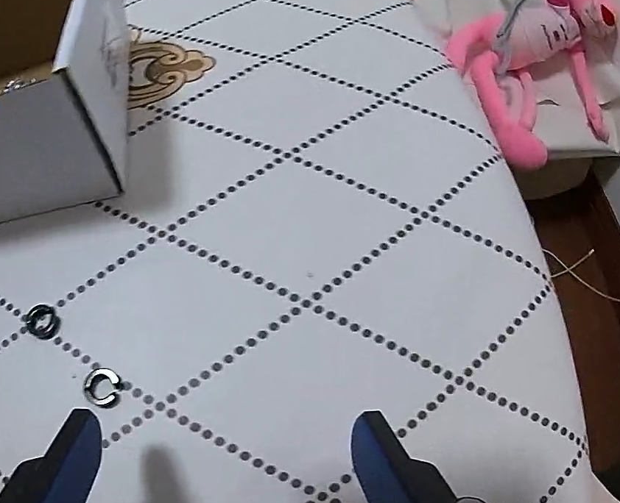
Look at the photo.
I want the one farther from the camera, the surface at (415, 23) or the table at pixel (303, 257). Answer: surface at (415, 23)
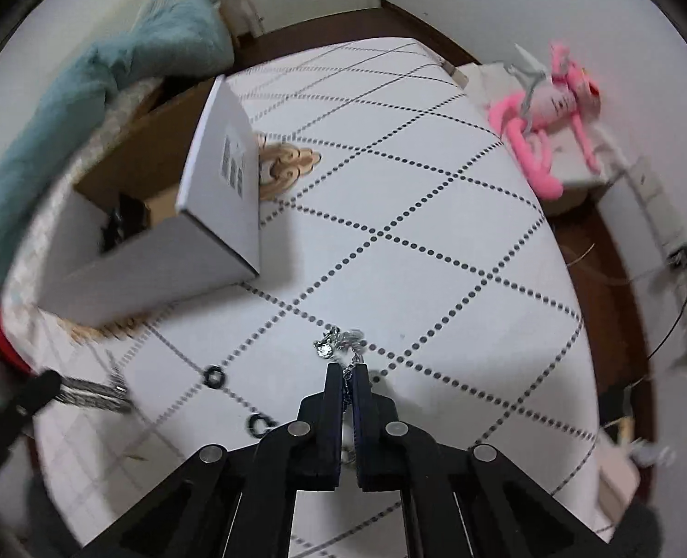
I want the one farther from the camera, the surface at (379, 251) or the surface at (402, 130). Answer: surface at (402, 130)
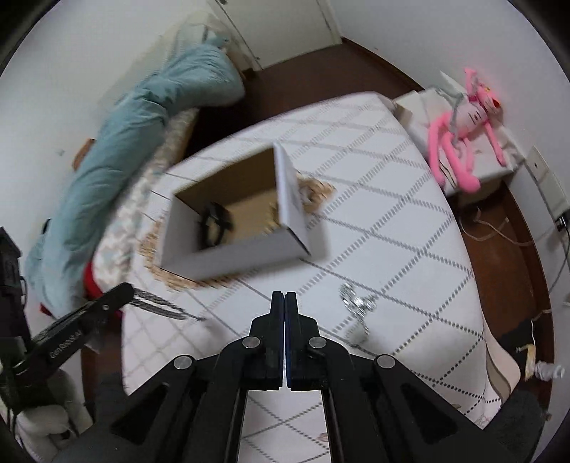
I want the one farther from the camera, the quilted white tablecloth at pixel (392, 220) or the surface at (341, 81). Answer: surface at (341, 81)
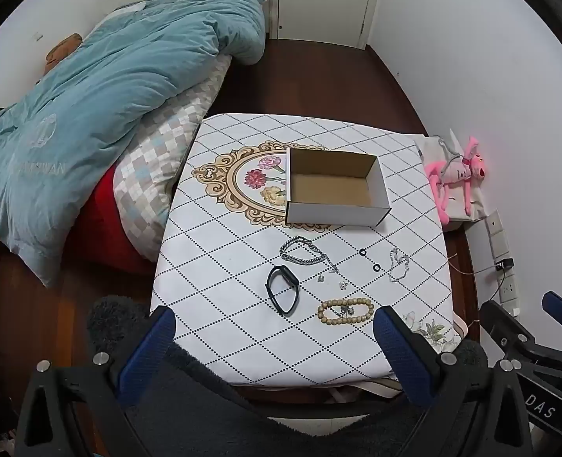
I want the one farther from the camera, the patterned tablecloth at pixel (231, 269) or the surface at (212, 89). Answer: surface at (212, 89)
